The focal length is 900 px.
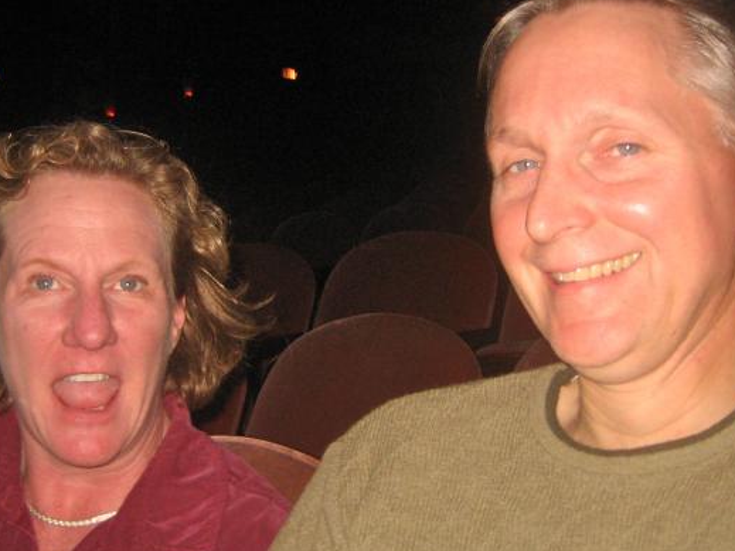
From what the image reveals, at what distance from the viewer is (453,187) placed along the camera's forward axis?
34.1 feet

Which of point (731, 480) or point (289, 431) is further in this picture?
point (289, 431)

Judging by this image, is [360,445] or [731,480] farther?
[360,445]

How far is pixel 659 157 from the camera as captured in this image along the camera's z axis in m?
1.11

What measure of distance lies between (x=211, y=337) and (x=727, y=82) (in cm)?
115

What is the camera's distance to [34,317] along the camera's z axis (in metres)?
1.62

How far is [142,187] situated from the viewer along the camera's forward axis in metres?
1.73

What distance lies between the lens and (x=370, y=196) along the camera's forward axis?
11.0 metres

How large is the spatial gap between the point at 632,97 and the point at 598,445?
1.54 ft

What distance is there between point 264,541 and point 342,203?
831 centimetres

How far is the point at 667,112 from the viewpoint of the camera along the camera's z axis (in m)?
1.13

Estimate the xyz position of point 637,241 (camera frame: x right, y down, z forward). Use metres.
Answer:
(0.33, -0.04, 1.11)

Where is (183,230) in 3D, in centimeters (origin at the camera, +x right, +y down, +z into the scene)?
(-37, -9, 180)

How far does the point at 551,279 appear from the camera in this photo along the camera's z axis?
3.95ft

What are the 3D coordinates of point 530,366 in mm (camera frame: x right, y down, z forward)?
(382, 212, 2108)

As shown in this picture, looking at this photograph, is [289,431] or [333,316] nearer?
[289,431]

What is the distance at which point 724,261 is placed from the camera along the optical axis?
3.76 ft

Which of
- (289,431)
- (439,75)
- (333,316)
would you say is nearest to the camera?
(289,431)

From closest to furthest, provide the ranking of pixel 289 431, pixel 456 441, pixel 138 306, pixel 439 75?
1. pixel 456 441
2. pixel 138 306
3. pixel 289 431
4. pixel 439 75

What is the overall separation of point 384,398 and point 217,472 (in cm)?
83

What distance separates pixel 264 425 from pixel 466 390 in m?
1.19

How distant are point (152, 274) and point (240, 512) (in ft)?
1.54

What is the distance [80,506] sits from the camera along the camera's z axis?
1.69m
